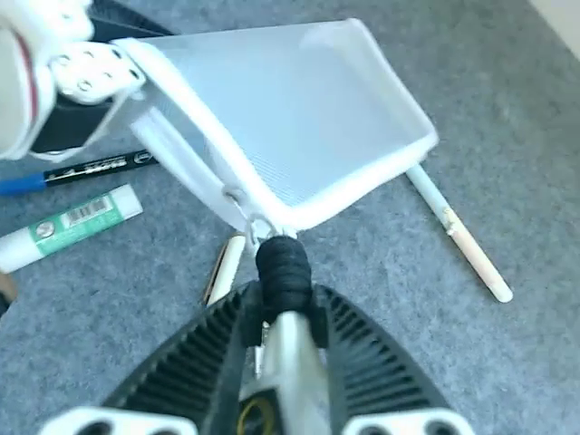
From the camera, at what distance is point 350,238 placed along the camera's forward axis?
29.7 centimetres

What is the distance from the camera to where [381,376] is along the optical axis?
8.8cm

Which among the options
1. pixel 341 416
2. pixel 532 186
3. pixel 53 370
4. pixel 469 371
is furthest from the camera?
pixel 532 186

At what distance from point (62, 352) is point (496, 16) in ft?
1.53

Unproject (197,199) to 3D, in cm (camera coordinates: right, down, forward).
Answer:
(-7.1, -1.2, 28.0)

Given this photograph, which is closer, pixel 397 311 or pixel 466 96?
pixel 397 311

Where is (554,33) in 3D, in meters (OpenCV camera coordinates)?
(0.264, -0.192, 0.425)

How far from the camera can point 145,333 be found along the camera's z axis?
0.24m

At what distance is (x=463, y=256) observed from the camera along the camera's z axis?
315 millimetres

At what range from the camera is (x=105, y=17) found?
0.643 ft

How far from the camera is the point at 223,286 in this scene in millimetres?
258

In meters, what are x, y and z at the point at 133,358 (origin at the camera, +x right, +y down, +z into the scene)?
(-0.098, 0.082, 0.239)

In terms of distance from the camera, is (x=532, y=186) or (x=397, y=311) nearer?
(x=397, y=311)

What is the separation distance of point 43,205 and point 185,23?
16.7 centimetres

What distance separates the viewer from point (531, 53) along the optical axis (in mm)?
408

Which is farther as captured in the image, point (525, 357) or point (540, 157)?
point (540, 157)

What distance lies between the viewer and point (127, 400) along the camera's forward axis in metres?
0.08

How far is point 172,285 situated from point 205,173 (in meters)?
0.10

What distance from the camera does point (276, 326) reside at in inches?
4.79

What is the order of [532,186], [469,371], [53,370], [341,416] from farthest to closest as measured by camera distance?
[532,186] → [469,371] → [53,370] → [341,416]

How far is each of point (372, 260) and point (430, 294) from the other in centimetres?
4.9

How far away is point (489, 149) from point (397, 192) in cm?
10.3

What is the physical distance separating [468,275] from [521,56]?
23.8 centimetres
